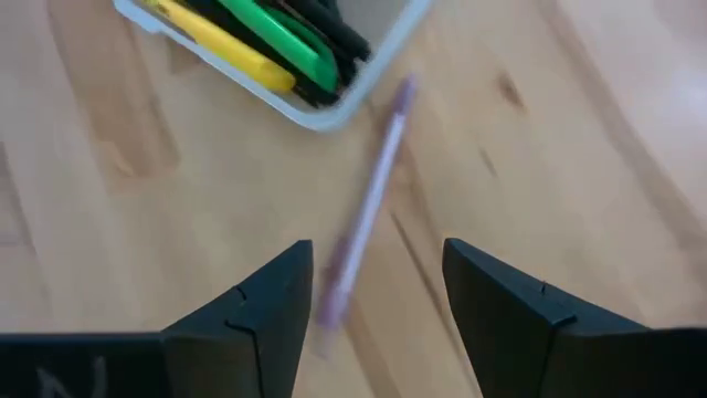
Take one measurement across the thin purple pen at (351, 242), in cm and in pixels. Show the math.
Real size ~ 13.1 cm
Edges: (323, 331), (405, 80)
Size in pixels = sqrt((405 - 323)**2 + (331 - 80)**2) = 264 px
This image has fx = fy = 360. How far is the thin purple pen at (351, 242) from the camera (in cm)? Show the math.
Depth = focal length * real size / size in pixels = 360 * 13.1 / 264 = 17.9 cm
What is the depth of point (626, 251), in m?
0.171
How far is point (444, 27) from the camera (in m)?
0.189
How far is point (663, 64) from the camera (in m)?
0.183
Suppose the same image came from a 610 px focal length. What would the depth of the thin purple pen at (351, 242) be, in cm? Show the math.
Depth = focal length * real size / size in pixels = 610 * 13.1 / 264 = 30.3 cm
